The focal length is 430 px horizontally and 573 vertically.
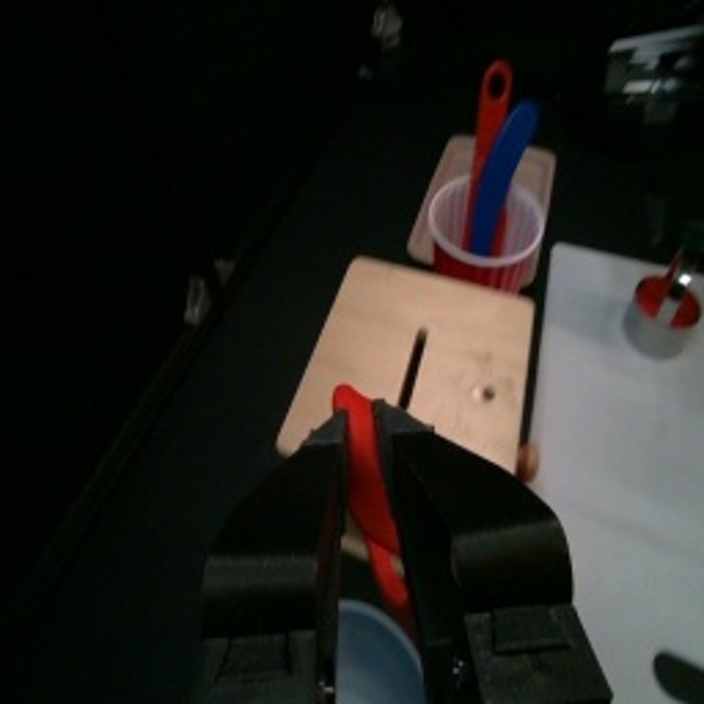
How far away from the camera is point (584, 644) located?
6.7cm

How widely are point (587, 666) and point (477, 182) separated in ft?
0.887

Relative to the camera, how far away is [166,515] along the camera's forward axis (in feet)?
1.152

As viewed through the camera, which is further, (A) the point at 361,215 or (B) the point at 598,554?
(A) the point at 361,215

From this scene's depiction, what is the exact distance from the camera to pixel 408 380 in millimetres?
251

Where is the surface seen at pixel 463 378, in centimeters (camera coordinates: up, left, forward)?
(-1.0, -6.2, 24.1)

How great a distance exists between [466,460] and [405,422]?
28 millimetres

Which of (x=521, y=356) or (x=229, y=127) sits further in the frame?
(x=229, y=127)

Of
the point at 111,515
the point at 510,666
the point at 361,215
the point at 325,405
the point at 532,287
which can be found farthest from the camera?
the point at 361,215

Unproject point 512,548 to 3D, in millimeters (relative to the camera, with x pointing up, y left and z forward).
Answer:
(-25, -27, 72)

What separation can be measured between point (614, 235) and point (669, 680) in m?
0.314

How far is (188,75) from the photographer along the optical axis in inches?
14.79

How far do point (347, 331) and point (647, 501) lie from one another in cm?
24.9

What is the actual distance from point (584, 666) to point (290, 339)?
0.373 metres

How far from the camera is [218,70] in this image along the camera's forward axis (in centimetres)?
40.8

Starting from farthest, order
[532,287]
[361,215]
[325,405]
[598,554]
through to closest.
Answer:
[361,215] → [532,287] → [598,554] → [325,405]

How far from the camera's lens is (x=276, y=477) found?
3.80 inches

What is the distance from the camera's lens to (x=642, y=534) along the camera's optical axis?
308 mm

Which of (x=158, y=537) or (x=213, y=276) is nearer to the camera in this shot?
(x=158, y=537)

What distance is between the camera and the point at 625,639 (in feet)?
0.896

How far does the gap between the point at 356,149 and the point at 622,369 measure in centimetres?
36.2

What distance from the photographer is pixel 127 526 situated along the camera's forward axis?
0.351 meters

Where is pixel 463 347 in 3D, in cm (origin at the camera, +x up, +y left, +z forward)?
(0.2, -6.5, 25.0)
